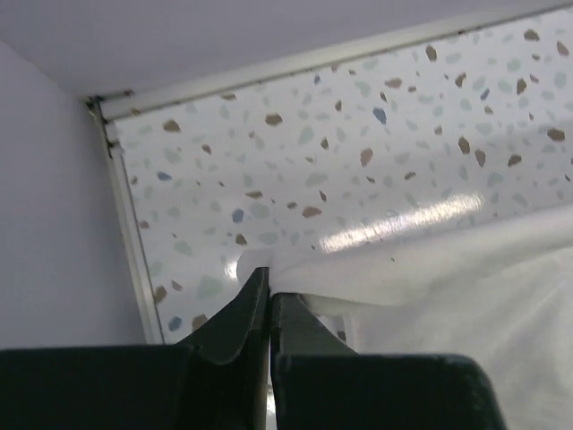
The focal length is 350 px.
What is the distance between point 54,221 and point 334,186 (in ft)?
0.884

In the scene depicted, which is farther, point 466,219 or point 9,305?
point 466,219

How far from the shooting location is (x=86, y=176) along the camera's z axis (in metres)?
0.364

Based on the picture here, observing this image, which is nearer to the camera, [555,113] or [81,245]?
[81,245]

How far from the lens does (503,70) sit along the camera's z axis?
1.363 ft

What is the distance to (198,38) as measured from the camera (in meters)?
0.346

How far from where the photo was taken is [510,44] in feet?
1.379

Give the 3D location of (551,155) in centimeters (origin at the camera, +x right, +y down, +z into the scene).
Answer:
(30.2, -7.3, 40.3)

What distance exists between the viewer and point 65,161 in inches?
13.07

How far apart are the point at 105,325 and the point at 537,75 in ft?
1.811

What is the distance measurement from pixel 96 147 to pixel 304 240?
26.6 cm

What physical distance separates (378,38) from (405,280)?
35.8 cm

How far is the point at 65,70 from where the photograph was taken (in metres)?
0.343

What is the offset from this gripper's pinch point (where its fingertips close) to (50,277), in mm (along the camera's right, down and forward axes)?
(-179, 22, 119)

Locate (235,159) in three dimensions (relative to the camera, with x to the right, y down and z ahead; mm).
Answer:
(-63, -66, 392)

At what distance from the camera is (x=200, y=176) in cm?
38.8

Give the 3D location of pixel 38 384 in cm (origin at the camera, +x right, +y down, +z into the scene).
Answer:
(-2.3, 1.5, 3.1)

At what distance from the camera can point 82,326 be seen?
11.47 inches

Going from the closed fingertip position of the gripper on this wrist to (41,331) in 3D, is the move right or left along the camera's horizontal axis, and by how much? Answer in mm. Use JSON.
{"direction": "left", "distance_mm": 168}

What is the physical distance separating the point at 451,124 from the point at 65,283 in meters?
0.424

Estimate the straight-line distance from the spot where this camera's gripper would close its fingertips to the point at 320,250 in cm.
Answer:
23.6

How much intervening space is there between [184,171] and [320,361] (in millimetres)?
382

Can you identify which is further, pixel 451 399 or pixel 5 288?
pixel 5 288

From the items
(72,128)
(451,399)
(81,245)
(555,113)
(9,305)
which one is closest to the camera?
(451,399)

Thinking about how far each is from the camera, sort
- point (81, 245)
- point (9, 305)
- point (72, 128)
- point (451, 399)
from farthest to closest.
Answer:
point (72, 128) → point (81, 245) → point (9, 305) → point (451, 399)

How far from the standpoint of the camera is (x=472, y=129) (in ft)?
1.327

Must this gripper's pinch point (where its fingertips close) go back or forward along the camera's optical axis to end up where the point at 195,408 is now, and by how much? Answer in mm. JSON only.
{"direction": "back", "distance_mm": 109}
